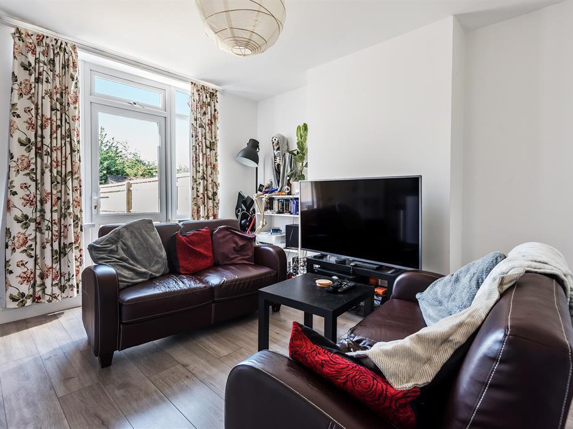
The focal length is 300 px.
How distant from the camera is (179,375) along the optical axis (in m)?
1.90

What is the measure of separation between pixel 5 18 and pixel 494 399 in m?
3.91

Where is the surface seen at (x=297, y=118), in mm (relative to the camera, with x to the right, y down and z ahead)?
(160, -1331, 4162)

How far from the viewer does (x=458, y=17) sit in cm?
245

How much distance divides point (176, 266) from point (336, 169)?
6.22 ft

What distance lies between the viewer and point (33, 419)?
60.4 inches

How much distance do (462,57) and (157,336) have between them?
133 inches

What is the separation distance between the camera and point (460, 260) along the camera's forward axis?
2.67 m

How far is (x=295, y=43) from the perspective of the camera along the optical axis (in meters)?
2.92

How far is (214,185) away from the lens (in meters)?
4.12

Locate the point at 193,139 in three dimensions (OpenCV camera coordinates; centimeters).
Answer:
(-120, -97, 393)

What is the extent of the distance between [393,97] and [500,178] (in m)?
1.18

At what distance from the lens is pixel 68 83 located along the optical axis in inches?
114

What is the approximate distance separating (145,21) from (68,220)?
1929 mm

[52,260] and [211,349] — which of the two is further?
[52,260]

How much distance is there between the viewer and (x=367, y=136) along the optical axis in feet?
9.94

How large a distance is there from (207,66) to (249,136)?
1327 millimetres

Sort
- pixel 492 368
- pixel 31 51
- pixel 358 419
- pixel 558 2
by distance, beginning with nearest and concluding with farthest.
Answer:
1. pixel 492 368
2. pixel 358 419
3. pixel 558 2
4. pixel 31 51

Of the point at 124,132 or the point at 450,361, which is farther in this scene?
the point at 124,132

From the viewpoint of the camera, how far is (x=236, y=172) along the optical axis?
4529 mm

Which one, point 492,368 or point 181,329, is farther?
point 181,329

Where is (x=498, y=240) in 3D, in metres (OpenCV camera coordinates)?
(1.82, 0.22, 2.52)

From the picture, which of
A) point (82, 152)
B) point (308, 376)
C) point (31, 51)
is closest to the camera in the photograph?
point (308, 376)
